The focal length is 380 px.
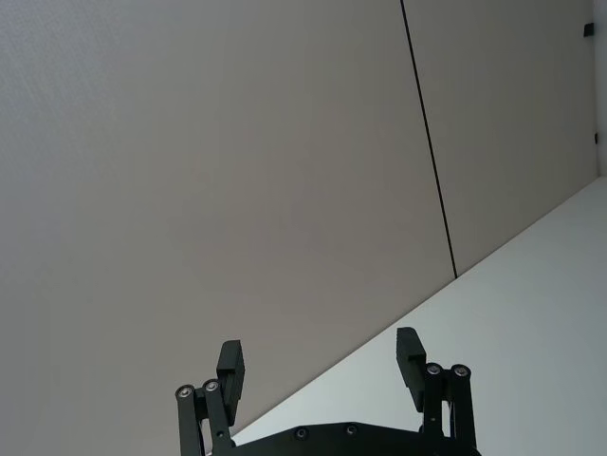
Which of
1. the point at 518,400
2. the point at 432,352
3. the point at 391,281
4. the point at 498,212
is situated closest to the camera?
the point at 518,400

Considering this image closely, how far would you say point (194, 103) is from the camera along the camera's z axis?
31.2 centimetres

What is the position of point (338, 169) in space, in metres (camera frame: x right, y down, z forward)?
(0.034, -0.055, 0.390)

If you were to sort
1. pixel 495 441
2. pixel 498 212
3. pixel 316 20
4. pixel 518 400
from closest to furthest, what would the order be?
pixel 495 441 < pixel 518 400 < pixel 316 20 < pixel 498 212

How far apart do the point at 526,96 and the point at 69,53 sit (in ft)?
1.84

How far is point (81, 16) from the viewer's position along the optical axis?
0.876 feet

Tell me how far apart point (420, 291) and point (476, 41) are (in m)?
0.32

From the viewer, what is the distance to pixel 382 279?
439 millimetres

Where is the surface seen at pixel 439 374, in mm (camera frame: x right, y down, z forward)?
(57, 65, 158)

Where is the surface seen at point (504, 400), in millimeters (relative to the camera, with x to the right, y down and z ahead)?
(173, 155, 322)

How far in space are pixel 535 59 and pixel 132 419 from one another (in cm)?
66.3

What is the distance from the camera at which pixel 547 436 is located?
28.5 centimetres

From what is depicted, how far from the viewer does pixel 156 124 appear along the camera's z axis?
299 millimetres

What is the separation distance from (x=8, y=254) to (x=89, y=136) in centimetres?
10.1

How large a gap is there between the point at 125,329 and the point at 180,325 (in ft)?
0.14

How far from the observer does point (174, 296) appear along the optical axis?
0.32 m

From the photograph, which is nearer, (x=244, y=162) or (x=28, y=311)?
(x=28, y=311)

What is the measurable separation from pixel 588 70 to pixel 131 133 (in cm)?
70.2

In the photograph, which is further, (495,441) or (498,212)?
(498,212)

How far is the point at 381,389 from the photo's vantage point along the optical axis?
0.37m

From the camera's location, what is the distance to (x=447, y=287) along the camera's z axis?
492 millimetres

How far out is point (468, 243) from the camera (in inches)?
20.05
